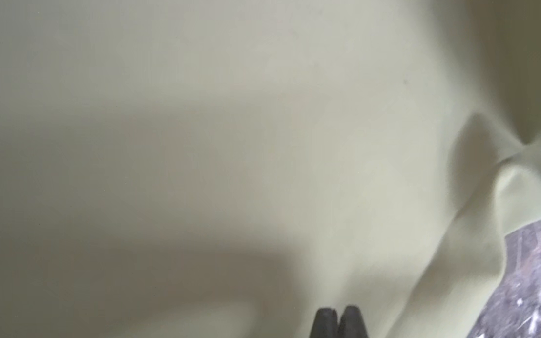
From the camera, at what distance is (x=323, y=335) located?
0.082 m

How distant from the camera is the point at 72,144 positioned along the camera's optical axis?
8.1 centimetres

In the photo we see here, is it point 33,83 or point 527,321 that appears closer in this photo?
point 33,83

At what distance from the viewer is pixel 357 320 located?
0.085 meters

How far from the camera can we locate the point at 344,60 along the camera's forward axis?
105 millimetres

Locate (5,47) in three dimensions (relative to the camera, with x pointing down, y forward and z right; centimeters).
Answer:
(-2.3, 7.4, -5.0)

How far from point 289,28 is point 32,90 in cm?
6.1

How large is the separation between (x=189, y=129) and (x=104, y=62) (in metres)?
0.022

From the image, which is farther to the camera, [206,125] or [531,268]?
[531,268]

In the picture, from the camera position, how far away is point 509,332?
19.6cm

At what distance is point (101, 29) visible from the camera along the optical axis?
0.260ft

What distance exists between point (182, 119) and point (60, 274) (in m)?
0.040

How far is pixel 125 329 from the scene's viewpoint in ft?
0.295

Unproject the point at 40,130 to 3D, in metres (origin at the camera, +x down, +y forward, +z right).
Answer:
(-0.008, 0.078, -0.046)

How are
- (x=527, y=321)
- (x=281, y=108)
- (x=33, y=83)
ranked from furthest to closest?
(x=527, y=321)
(x=281, y=108)
(x=33, y=83)

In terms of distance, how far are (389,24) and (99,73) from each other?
95mm

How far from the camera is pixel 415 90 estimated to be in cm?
12.3

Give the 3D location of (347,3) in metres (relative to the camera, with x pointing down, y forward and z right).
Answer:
(-0.052, 0.105, 0.026)

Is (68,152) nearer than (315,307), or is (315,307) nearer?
(68,152)

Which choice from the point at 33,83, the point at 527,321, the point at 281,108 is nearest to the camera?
the point at 33,83

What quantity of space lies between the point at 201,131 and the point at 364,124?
54 mm

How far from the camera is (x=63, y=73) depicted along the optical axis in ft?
0.256

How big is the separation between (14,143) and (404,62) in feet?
0.380
